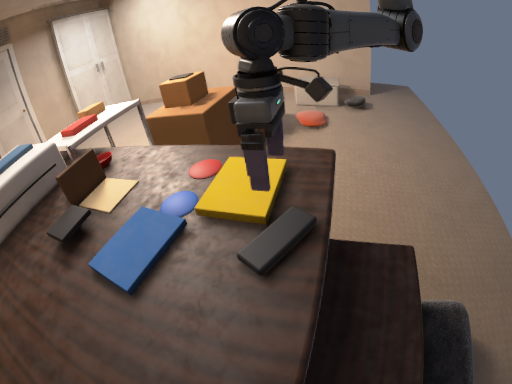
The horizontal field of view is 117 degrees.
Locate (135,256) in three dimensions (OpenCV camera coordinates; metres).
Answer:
(-0.263, 0.141, 0.490)

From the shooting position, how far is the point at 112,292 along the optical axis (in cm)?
44.0

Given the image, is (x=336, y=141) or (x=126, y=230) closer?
(x=126, y=230)

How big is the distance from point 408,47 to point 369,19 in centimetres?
14.0

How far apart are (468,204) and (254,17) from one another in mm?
2063

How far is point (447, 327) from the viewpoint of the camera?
648mm

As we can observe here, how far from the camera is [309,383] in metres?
0.443

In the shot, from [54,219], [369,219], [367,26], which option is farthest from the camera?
[369,219]

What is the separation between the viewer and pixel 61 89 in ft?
10.588

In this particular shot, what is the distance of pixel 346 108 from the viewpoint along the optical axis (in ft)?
10.133

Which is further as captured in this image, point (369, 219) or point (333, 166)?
point (369, 219)

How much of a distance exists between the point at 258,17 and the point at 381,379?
0.720m

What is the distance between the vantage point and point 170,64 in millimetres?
4100

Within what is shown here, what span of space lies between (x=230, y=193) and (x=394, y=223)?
1.300 metres

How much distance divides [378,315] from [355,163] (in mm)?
1693

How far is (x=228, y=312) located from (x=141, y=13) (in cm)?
517.2

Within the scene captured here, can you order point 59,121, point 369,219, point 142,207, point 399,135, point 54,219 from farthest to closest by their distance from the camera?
point 59,121
point 399,135
point 369,219
point 54,219
point 142,207

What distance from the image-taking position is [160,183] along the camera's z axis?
0.744m

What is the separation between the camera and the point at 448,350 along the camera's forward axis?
0.579m

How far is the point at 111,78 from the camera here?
4.132m

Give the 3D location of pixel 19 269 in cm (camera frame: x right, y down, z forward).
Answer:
(-72.5, 23.8, 49.4)

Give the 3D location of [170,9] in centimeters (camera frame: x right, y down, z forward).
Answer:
(-149.8, -319.7, 338.4)

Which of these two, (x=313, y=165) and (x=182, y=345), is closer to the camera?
(x=182, y=345)
